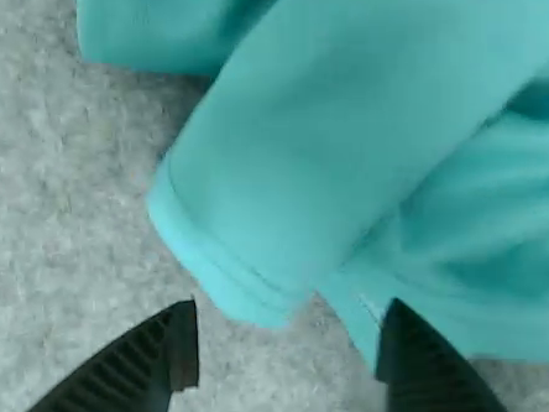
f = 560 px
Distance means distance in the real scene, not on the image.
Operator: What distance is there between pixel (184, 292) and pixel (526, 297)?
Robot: Approximately 103mm
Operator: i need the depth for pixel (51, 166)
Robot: Approximately 171mm
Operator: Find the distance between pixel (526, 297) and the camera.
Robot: Approximately 160mm
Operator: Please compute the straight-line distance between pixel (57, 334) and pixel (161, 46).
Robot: Approximately 107mm
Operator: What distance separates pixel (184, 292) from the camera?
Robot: Approximately 187mm
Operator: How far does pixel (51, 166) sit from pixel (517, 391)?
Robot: Approximately 177mm
